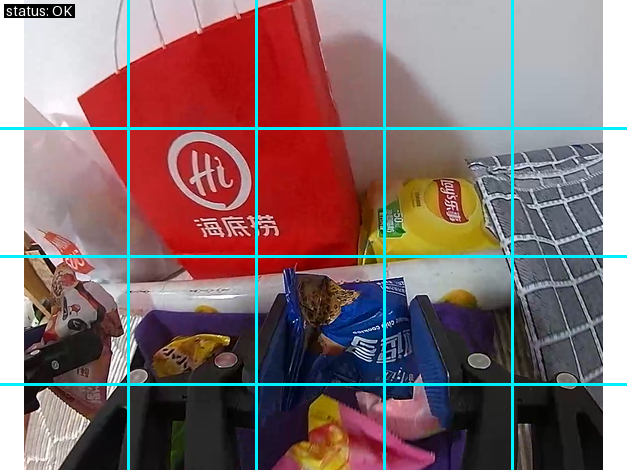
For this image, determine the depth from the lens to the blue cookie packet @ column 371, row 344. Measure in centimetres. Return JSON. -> {"answer_cm": 10.4}
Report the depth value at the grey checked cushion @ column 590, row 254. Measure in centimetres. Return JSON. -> {"answer_cm": 20.1}
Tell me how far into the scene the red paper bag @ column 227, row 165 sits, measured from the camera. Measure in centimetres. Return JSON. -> {"answer_cm": 24.5}
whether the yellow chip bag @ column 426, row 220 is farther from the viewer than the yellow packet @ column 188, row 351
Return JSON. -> {"answer": true}
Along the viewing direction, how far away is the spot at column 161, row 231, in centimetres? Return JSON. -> {"answer_cm": 32.7}
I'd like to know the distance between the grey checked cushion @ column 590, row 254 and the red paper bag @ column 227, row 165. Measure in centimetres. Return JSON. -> {"answer_cm": 34.4}
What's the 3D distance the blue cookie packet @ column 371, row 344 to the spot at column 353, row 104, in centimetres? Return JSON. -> {"answer_cm": 28.0}
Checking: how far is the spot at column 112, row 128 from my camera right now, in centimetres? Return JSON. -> {"answer_cm": 22.7}
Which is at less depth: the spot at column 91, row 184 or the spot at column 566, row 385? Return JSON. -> {"answer": "spot at column 566, row 385"}
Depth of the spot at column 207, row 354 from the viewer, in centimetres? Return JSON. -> {"answer_cm": 27.2}
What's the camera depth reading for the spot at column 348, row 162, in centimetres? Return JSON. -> {"answer_cm": 33.1}
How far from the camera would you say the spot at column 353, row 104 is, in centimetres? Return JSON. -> {"answer_cm": 31.4}
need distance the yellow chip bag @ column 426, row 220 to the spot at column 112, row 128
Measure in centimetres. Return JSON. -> {"answer_cm": 32.8}
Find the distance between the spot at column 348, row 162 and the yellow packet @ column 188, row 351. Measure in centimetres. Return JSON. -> {"answer_cm": 25.9}
